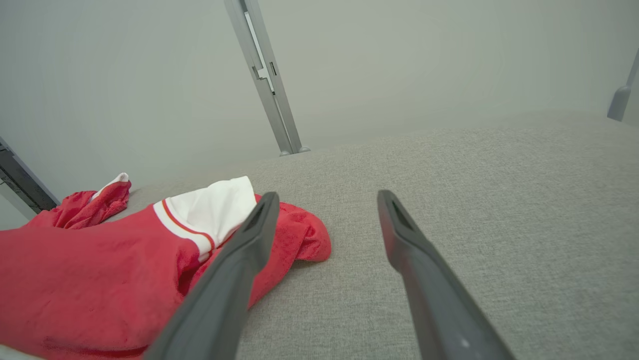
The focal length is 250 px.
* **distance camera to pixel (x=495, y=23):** 0.57 m
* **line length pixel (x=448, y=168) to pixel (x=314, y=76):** 0.49 m
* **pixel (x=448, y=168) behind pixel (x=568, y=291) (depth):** 0.14 m
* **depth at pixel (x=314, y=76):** 0.67 m
